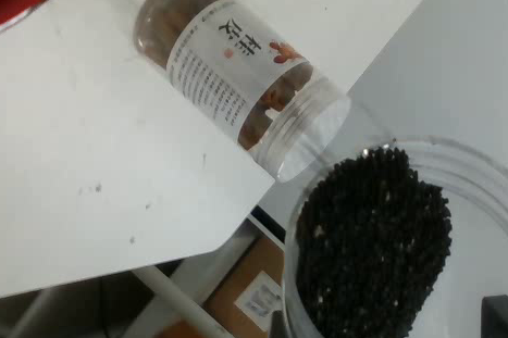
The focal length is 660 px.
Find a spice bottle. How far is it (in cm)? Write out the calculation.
Location: (223, 58)
Opposite edges: (203, 110), (274, 31)
Size in pixels = sqrt((274 - 203)**2 + (110 - 31)**2) = 106 px
Real size ~ 6.0 cm
Distance = focal length * real size / size in pixels = 660 * 6.0 / 106 = 37.4 cm
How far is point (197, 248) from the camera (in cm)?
80.3
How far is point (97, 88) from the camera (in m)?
0.40
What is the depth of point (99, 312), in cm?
160.7
